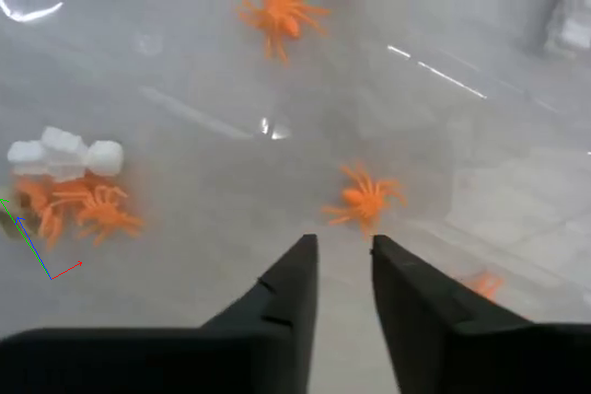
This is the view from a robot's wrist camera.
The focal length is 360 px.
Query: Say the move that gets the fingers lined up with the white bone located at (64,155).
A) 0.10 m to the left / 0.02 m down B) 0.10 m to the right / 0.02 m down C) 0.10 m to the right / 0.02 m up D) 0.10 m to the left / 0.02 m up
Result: D)
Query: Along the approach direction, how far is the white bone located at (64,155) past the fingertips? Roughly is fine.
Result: 0.03 m
